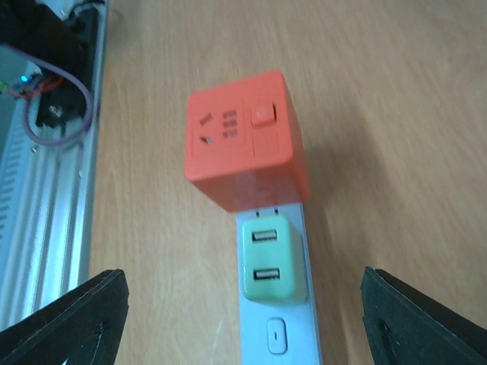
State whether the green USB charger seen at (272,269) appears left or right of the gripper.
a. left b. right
b. right
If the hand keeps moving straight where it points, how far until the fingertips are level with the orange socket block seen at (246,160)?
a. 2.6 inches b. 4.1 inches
a. 2.6 inches
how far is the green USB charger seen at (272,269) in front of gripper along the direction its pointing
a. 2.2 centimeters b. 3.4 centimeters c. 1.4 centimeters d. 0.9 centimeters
b. 3.4 centimeters
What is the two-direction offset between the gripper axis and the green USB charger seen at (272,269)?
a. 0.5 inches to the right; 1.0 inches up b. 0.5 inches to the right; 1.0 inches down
b. 0.5 inches to the right; 1.0 inches down
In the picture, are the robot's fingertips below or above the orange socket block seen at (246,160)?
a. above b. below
b. below
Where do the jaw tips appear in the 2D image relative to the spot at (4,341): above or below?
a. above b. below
a. above
